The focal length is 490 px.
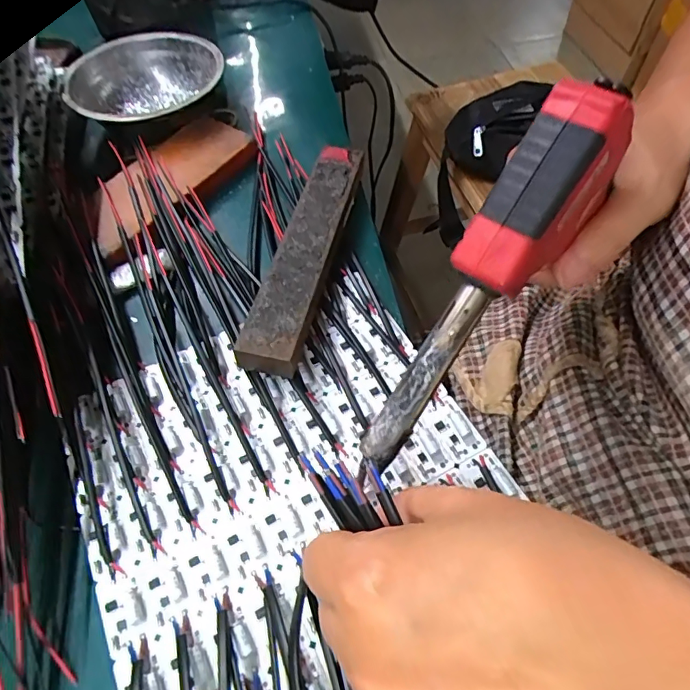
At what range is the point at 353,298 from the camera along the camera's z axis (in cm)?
31.1

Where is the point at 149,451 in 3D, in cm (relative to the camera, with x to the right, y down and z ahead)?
(-10.5, 5.7, 26.4)

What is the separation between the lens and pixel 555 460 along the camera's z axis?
28.2cm

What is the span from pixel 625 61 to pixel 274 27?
1701 mm

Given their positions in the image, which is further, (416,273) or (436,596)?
(416,273)

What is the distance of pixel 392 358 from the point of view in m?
0.288

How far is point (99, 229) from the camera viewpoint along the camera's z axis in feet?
1.086

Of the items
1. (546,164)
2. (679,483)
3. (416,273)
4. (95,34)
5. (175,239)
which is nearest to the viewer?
(546,164)

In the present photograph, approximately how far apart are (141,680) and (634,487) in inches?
9.64

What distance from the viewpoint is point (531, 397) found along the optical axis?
0.324 meters

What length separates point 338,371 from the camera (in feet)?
0.931

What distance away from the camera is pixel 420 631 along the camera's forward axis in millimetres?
135

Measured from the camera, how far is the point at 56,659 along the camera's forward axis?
21.3 centimetres

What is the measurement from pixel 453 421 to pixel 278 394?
97 mm

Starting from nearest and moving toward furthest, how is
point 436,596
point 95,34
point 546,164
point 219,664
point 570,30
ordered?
point 436,596 < point 546,164 < point 219,664 < point 95,34 < point 570,30

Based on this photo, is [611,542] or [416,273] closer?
[611,542]

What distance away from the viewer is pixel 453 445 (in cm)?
25.6

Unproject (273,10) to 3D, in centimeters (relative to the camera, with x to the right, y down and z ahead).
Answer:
(-7.6, -35.3, 51.8)

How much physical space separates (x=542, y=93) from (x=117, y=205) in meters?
0.579

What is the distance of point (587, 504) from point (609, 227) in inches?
5.77

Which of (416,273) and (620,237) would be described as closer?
(620,237)

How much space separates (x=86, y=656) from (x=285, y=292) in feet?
0.645

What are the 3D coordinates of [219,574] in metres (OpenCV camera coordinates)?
(-0.059, 0.108, 0.231)
